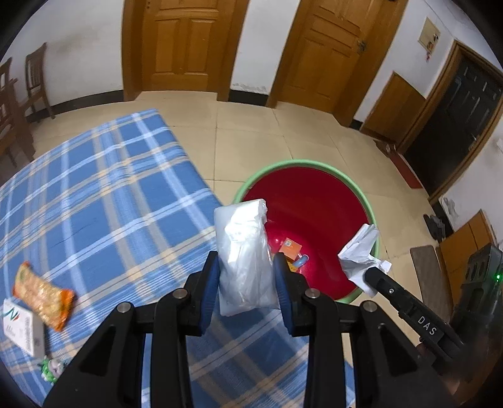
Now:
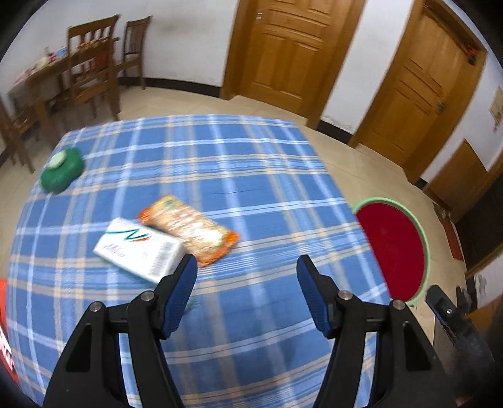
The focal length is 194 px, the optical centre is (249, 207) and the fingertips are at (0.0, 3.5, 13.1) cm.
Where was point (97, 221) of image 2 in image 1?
out of view
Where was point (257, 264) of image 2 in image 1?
[99, 320]
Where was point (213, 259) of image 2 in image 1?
[61, 323]
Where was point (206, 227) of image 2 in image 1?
[45, 292]
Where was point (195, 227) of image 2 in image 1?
[39, 295]
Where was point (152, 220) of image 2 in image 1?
[18, 295]
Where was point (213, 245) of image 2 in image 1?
[55, 309]
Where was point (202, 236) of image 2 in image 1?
[46, 302]
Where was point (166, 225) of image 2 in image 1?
[25, 298]
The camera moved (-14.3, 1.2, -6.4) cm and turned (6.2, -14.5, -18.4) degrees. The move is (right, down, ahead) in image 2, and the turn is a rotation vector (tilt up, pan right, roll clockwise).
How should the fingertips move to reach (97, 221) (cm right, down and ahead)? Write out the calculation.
Match in image 1: out of view, so can't triangulate
Depth by eye ≈ 18.9 cm
Right of the camera ≈ -19.2 cm
Down from the camera ≈ 1.7 cm
From the fingertips = (right, down, depth) - fingertips = (-19.2, 1.7, 18.9) - (0.0, 3.5, 13.1) = (-19.2, -1.8, 5.8) cm
Would the fingertips close on that exact spot? no
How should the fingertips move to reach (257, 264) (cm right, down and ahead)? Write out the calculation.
Match in image 1: (99, 320)
Lens distortion: too large to triangulate
Depth by eye ≈ 20.2 cm
Right of the camera ≈ 0.9 cm
Down from the camera ≈ 6.1 cm
From the fingertips = (right, down, depth) - fingertips = (0.9, 6.1, 20.2) - (0.0, 3.5, 13.1) = (0.9, 2.6, 7.1) cm
Would the fingertips close on that exact spot? no
